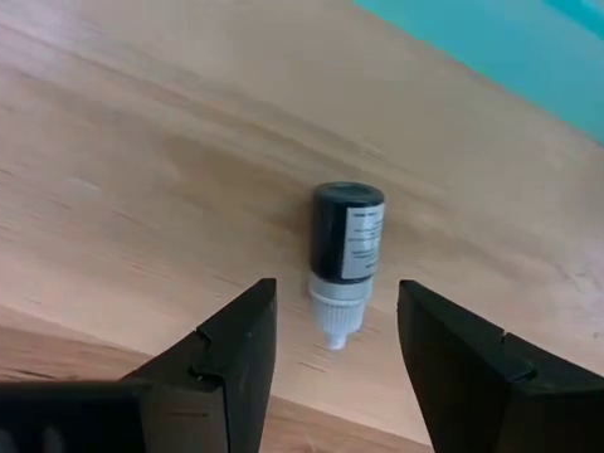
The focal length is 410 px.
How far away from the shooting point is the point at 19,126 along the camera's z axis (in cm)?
10.5

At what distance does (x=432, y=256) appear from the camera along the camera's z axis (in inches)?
4.93

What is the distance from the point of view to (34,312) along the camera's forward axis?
4.83 inches

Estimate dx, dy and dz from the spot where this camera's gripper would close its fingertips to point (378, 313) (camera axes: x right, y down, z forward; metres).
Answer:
(0.013, 0.008, 0.022)

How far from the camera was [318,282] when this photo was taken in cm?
11.1

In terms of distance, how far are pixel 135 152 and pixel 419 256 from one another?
8.7cm

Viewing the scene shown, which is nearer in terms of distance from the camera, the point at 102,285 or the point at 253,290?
the point at 253,290

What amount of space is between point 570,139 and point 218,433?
0.120m

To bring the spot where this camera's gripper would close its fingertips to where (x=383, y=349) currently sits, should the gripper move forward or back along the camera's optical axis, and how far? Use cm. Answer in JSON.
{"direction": "forward", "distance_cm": 2.6}

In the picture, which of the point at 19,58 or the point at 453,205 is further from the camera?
the point at 453,205

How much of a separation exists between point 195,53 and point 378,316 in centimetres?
9.3

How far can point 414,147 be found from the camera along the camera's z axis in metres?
0.114

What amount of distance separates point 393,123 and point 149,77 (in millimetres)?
65

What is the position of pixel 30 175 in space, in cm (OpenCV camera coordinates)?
(-7.3, -1.4, 10.9)

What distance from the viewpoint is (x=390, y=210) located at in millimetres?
119

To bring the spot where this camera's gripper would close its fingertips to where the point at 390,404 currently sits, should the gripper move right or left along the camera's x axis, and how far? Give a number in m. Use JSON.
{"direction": "right", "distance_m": 0.020}

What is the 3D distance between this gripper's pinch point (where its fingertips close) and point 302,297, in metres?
0.021

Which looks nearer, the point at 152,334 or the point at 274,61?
the point at 274,61

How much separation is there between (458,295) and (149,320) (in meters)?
0.098

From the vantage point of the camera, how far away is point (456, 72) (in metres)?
0.107

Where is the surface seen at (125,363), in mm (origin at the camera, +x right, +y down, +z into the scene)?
(-57, 44, 130)

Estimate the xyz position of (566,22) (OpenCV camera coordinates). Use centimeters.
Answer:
(6.9, -5.3, 10.5)

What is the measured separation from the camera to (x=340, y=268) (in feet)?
0.347

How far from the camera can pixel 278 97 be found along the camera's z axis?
0.107m
